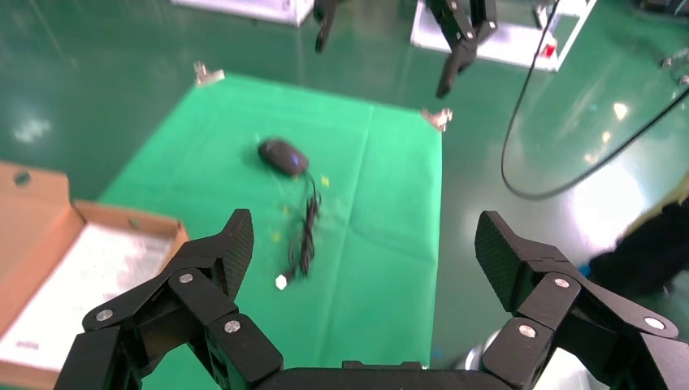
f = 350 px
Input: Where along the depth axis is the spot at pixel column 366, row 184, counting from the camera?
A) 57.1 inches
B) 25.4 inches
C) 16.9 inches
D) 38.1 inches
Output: B
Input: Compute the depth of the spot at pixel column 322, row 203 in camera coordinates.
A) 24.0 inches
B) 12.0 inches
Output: A
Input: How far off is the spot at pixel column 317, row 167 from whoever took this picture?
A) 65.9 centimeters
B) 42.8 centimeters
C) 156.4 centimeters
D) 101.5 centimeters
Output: A
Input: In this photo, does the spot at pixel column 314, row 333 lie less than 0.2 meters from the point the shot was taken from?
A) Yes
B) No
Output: B
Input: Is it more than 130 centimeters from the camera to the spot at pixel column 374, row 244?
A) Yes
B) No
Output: B
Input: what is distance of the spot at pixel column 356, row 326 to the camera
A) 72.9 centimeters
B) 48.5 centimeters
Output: B
